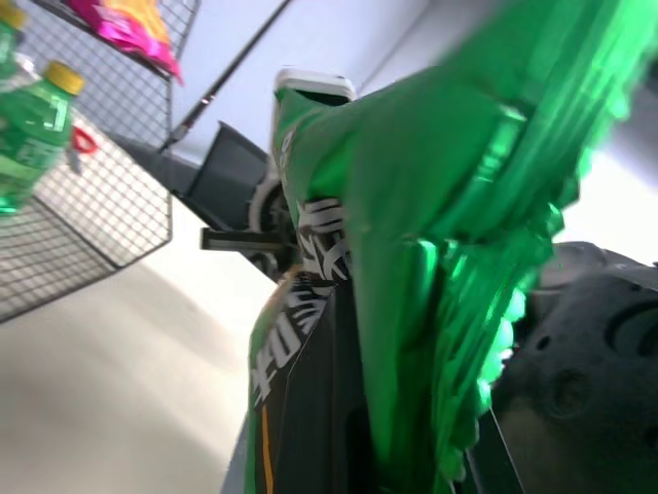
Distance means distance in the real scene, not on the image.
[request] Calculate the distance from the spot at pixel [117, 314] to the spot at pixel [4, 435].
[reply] approximately 161 millimeters
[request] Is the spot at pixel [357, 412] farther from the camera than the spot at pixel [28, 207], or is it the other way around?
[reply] the spot at pixel [28, 207]
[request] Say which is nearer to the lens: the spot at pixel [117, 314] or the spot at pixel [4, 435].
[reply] the spot at pixel [4, 435]
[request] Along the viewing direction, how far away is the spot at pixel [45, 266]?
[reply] approximately 367 millimeters
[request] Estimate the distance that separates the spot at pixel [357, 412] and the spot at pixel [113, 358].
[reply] approximately 345 millimeters
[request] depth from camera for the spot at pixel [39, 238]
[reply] approximately 389 millimeters
